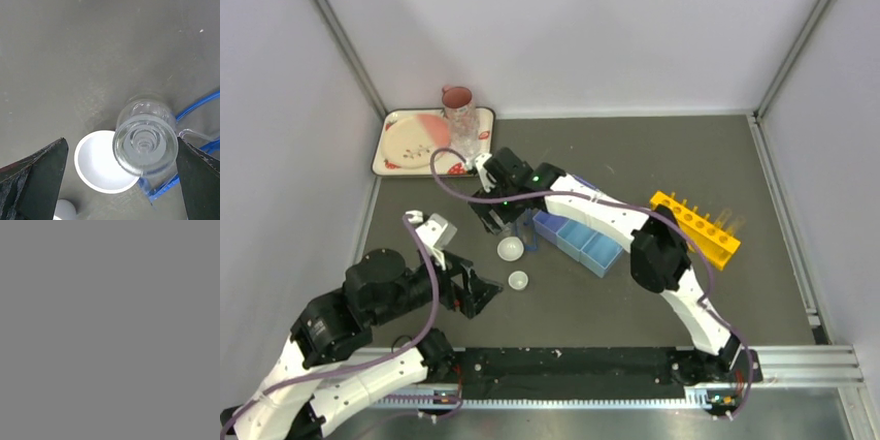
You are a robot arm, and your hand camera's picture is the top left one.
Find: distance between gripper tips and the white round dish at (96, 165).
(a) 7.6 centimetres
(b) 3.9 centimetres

a

